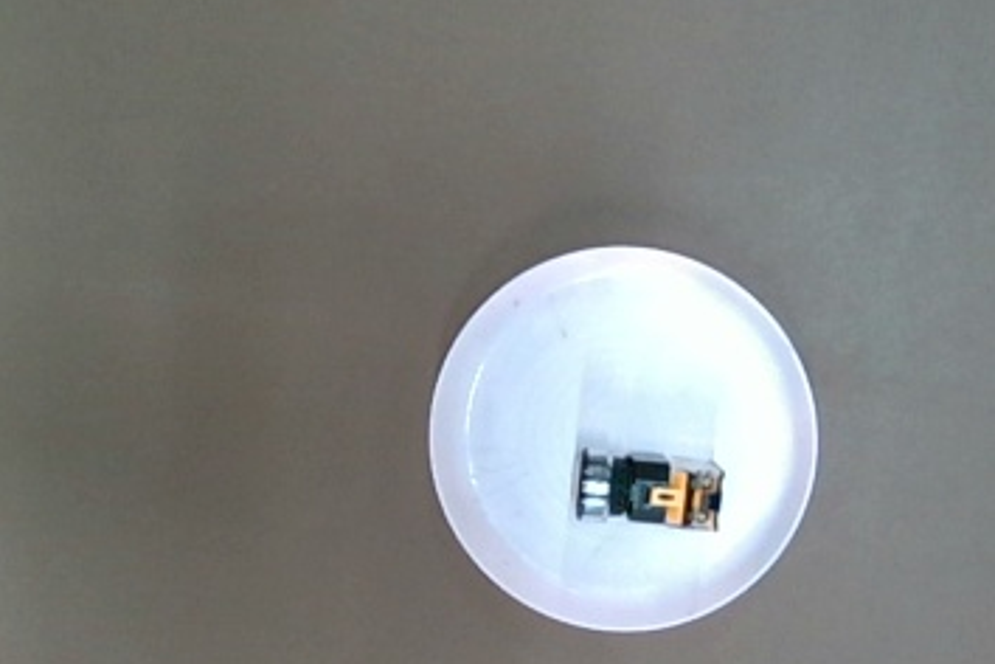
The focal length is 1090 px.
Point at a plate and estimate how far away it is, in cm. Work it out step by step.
Pixel: (619, 350)
Endpoints: (431, 440), (816, 440)
Size in the image = 816 - 431 = 385 px
Physical size ~ 18.4 cm
Depth = focal length * physical size / size in the image = 1090 * 18.4 / 385 = 52.1 cm
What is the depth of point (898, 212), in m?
0.505
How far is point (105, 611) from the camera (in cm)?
58.6
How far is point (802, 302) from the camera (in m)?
0.516
